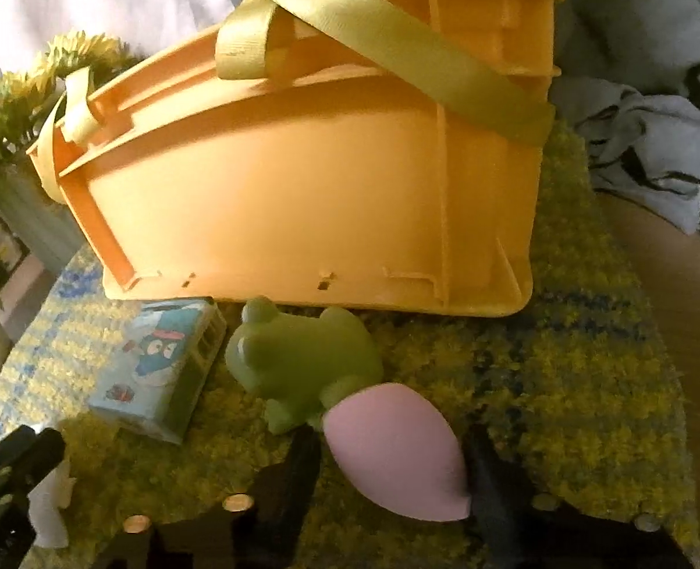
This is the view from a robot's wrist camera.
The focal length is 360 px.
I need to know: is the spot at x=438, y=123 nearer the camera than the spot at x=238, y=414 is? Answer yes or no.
yes
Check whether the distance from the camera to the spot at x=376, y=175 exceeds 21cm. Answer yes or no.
no
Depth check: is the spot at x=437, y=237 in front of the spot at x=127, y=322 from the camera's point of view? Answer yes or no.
yes
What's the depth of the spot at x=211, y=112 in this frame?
approximately 12.7cm
